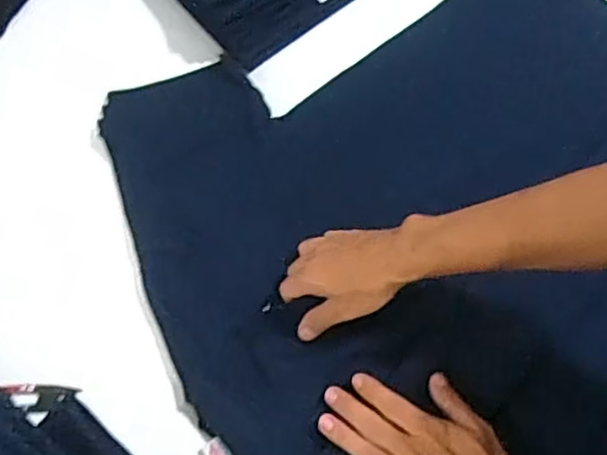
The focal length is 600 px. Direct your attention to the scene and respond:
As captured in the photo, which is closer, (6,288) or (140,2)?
(6,288)

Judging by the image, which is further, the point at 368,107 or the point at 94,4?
the point at 94,4

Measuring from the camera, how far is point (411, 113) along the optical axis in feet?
2.441

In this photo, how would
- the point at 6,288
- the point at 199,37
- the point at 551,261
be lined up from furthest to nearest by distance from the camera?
the point at 199,37, the point at 6,288, the point at 551,261

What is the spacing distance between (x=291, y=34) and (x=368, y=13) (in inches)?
4.65

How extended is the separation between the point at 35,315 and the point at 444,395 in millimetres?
412

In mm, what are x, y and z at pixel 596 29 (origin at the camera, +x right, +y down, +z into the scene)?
(389, -262, 725)

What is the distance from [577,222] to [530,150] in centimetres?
32.7

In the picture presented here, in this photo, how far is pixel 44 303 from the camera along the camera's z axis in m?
0.674

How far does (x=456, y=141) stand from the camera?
74.8cm

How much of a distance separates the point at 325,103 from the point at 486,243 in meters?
0.327

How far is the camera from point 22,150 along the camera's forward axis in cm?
76.5

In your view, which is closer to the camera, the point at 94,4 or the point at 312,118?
the point at 312,118

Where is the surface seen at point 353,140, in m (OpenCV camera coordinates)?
(0.063, -0.108, 0.733)

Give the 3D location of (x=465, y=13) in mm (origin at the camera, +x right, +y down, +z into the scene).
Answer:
(221, -293, 769)

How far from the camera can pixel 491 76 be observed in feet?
2.454

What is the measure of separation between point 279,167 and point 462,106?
249mm

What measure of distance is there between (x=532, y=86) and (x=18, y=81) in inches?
25.57

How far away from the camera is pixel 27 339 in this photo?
0.658m

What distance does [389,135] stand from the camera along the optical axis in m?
0.740

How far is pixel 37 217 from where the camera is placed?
0.726m

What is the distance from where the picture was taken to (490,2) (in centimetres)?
76.9

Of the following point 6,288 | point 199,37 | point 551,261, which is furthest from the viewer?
point 199,37
